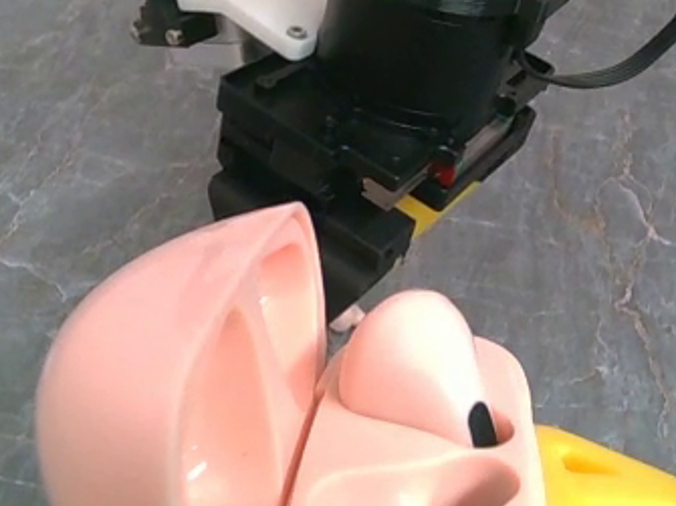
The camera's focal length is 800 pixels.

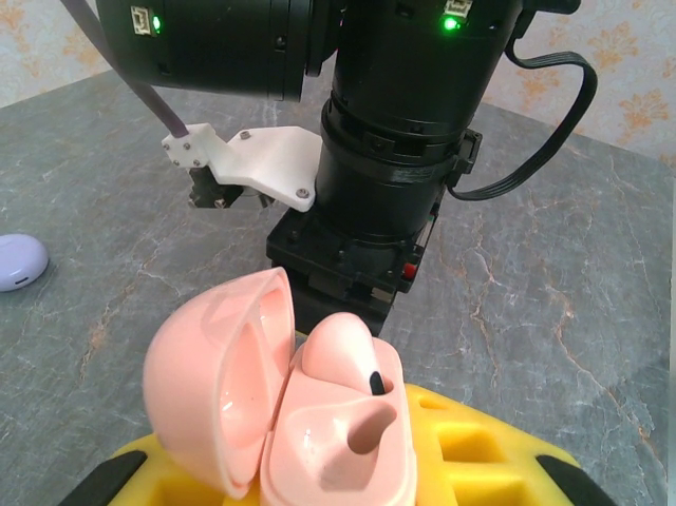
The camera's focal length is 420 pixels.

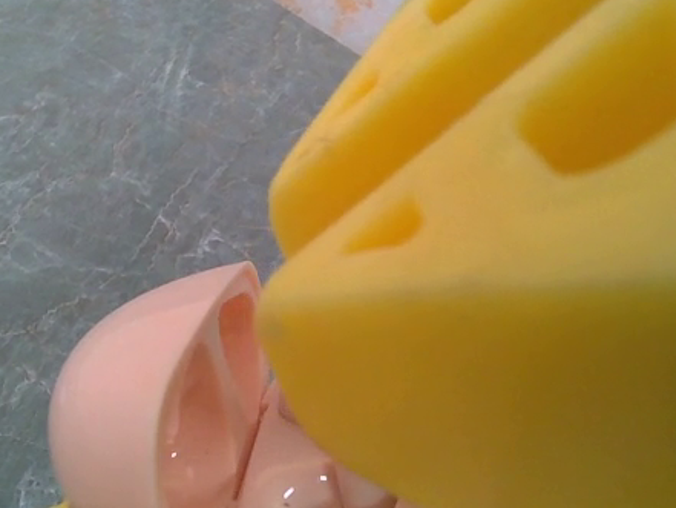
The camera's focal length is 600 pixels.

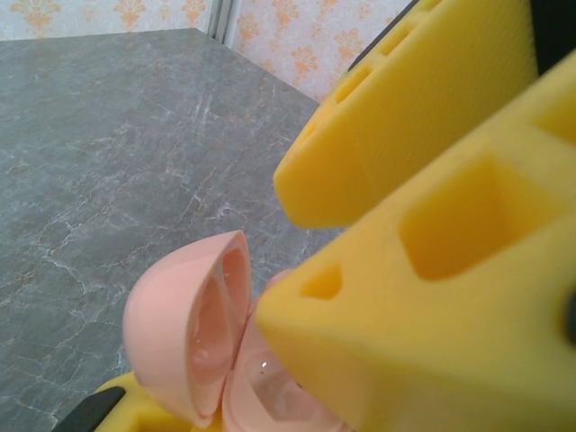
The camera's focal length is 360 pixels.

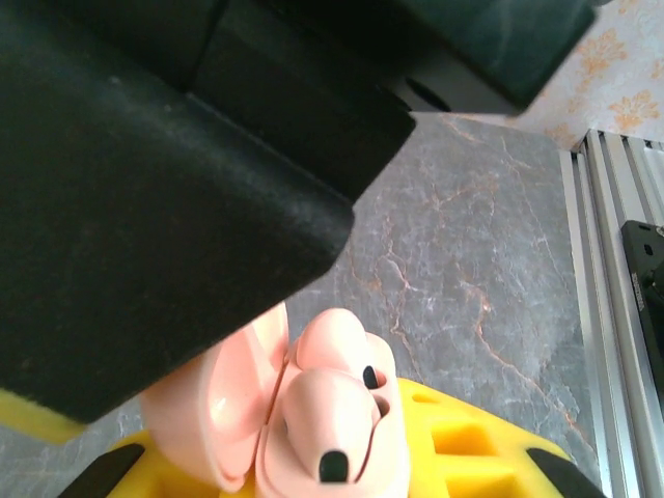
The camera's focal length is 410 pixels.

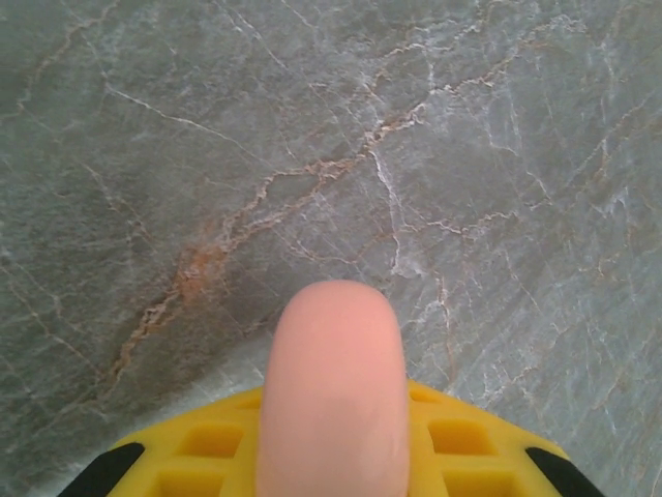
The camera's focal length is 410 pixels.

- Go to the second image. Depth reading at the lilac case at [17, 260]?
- 0.302 meters
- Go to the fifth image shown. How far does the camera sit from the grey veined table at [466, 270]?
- 0.362 meters
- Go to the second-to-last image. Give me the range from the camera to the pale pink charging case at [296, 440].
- 0.056 meters
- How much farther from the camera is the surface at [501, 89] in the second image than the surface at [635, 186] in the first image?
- 0.251 meters
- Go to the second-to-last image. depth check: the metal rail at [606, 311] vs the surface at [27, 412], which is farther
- the metal rail at [606, 311]
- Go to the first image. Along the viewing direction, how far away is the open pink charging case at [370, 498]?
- 0.065 meters
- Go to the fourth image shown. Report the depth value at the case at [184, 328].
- 0.050 meters
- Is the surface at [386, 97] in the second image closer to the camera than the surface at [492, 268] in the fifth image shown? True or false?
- true
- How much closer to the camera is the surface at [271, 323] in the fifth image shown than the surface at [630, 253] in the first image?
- 0.269 meters
